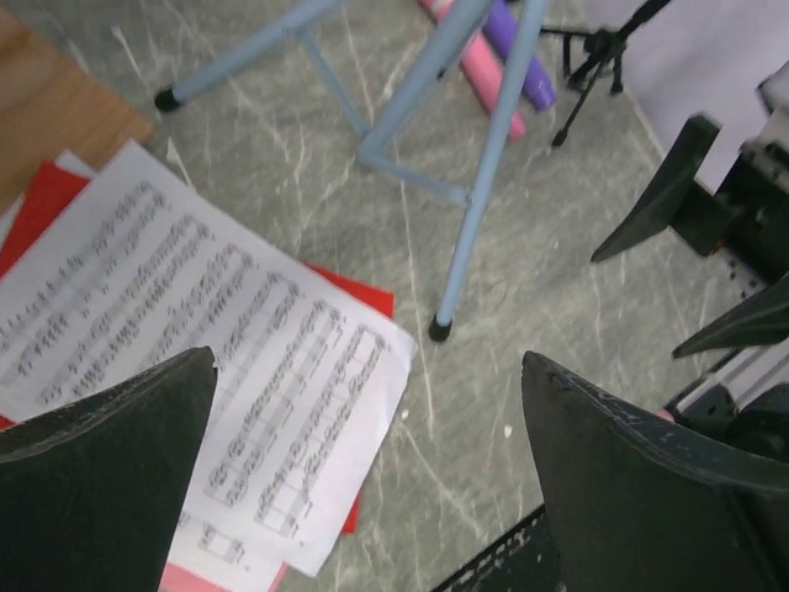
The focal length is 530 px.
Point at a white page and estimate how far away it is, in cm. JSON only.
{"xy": [147, 280], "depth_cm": 40.6}
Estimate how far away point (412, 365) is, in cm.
48.2
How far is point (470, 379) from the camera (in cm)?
49.9
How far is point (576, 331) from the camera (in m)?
0.57
